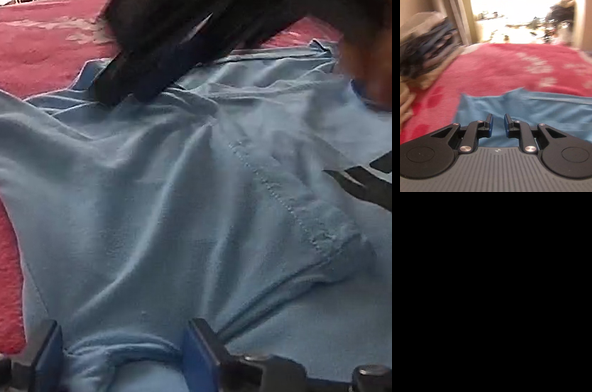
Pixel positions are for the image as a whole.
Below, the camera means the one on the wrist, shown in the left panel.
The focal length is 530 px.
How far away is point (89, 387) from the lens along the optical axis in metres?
0.132

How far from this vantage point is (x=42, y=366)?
0.104m

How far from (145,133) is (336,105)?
0.487 feet

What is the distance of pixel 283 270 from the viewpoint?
0.192m

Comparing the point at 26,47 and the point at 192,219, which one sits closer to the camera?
the point at 192,219

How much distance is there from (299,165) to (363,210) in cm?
4.6

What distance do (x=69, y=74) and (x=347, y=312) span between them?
0.270 m

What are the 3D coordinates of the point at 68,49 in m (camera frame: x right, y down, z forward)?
(-0.105, -0.124, 0.421)

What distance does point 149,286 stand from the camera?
0.592ft

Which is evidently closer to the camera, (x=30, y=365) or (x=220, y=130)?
(x=30, y=365)

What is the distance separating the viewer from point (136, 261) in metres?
0.188

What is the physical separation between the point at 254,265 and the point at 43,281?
0.252 ft

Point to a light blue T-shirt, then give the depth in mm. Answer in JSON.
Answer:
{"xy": [258, 238], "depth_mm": 208}

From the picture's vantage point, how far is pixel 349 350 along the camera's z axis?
0.163 m

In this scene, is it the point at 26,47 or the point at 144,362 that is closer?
the point at 144,362

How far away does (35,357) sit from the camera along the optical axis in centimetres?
10.3

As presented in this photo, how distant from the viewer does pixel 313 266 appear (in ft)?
0.636

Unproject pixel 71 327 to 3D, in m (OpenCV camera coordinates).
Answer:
(-0.038, 0.041, 0.158)
